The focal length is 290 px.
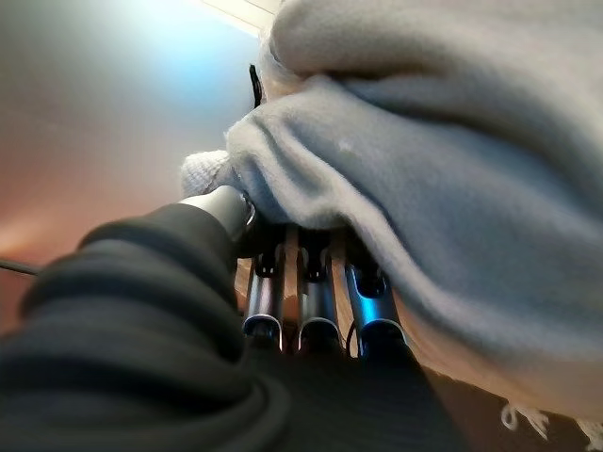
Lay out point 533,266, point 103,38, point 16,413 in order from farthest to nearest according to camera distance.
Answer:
1. point 103,38
2. point 533,266
3. point 16,413

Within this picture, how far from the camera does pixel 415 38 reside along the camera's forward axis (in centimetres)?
8.2

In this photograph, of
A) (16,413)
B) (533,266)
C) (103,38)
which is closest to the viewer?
(16,413)

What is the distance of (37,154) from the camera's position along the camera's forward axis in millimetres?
689

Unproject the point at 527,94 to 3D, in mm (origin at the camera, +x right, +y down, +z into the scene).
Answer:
(60, -27, 72)

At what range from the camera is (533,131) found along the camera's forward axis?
74 mm

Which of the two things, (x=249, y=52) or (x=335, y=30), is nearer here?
(x=335, y=30)

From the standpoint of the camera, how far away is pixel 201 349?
1.97 inches

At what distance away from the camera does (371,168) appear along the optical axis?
0.088m

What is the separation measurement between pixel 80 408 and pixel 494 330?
9.7 cm

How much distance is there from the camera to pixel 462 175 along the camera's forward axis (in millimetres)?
80

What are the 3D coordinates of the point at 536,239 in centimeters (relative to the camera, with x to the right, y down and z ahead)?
(6.5, 0.9, 7.5)

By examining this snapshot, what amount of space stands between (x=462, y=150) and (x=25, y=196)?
35.47 inches

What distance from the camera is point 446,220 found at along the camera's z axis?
0.272 feet

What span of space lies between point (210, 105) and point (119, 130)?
22.0 cm

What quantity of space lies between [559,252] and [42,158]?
2.886 feet

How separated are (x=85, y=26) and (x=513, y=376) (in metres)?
0.848

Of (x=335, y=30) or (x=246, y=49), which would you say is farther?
(x=246, y=49)

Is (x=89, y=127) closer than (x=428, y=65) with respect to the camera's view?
No

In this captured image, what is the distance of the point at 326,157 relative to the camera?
9.4 cm

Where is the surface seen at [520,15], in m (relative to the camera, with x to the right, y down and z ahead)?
(0.062, -0.049, 0.076)

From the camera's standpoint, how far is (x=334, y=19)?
92mm
